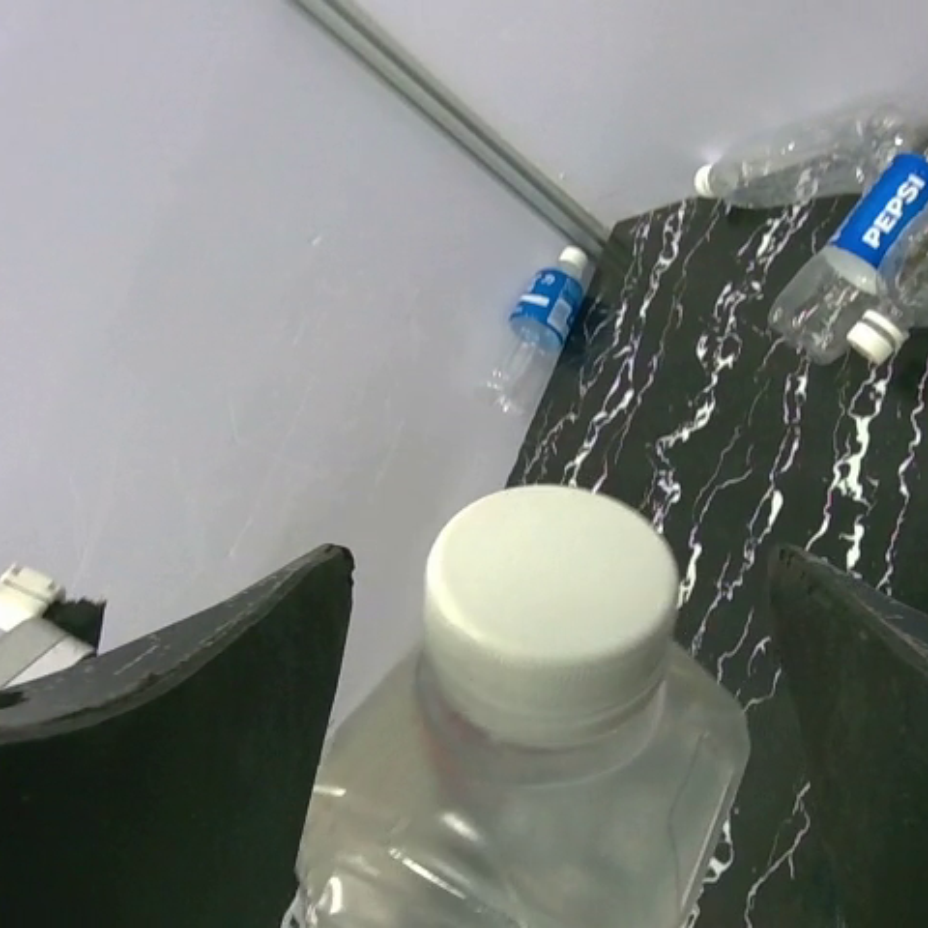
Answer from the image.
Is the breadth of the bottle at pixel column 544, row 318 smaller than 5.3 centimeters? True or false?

false

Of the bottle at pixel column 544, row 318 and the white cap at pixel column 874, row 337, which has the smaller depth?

the white cap

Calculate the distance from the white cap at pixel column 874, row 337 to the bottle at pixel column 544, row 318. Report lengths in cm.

40.6 centimeters

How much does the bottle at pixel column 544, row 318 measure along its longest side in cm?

20.8 centimeters

